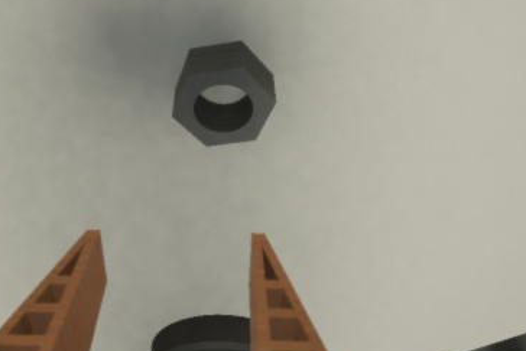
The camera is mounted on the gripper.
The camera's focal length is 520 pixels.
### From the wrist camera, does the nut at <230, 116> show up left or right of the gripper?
The nut at <230, 116> lies to the gripper's right.

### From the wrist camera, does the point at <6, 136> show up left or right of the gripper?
The point at <6, 136> lies to the gripper's left.

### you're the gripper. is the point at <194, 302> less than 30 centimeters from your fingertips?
yes

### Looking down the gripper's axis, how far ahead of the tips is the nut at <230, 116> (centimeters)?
The remaining forward travel before the fingers are even with the nut at <230, 116> is 9.1 centimeters.

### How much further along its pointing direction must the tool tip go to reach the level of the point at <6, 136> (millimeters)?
The point at <6, 136> lies ahead of the gripper tips, along the gripper axis, by 102 millimeters.

